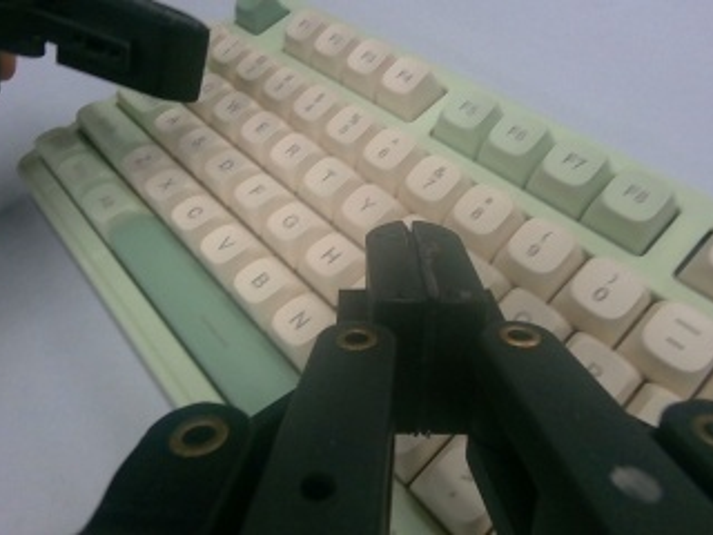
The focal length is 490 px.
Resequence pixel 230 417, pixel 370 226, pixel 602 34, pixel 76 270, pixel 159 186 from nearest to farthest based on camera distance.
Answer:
1. pixel 230 417
2. pixel 370 226
3. pixel 159 186
4. pixel 76 270
5. pixel 602 34

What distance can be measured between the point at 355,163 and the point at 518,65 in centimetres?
11.4

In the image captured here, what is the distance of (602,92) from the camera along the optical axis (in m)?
0.202

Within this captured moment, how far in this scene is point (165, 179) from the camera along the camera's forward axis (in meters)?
0.169

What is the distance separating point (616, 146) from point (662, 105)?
0.031 meters

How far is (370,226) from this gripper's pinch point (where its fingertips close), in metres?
0.036

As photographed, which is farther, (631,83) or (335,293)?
(631,83)

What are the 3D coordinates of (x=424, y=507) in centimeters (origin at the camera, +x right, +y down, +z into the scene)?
(1.5, 5.2, 10.4)

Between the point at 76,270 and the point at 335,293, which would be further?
the point at 76,270

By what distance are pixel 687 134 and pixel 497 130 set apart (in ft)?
0.308

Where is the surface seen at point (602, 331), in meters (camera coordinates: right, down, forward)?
(0.058, 0.015, 0.113)

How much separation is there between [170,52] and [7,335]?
12.0 centimetres

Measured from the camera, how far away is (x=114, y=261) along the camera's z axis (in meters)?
0.161

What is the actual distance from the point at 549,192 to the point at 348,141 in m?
0.065

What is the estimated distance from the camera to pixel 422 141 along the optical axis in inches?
6.36

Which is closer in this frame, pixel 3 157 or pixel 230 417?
pixel 230 417

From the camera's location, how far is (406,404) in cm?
7.9

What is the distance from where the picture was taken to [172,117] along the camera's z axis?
0.611 feet

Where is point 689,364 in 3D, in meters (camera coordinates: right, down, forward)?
(0.072, 0.021, 0.102)

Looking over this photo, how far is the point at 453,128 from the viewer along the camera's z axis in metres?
0.152

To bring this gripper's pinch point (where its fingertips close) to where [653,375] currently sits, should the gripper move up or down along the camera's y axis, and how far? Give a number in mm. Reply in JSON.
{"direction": "down", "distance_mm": 18}

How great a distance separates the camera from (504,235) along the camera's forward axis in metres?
0.130

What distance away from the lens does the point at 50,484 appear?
146 mm

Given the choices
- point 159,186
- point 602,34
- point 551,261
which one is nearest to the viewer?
point 551,261

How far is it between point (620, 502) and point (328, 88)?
170 mm

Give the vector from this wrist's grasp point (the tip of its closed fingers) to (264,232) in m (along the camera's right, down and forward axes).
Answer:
(-0.041, -0.017, 0.039)

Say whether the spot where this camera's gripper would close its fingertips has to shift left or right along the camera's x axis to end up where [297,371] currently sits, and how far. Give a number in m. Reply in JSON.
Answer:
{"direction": "left", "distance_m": 0.028}
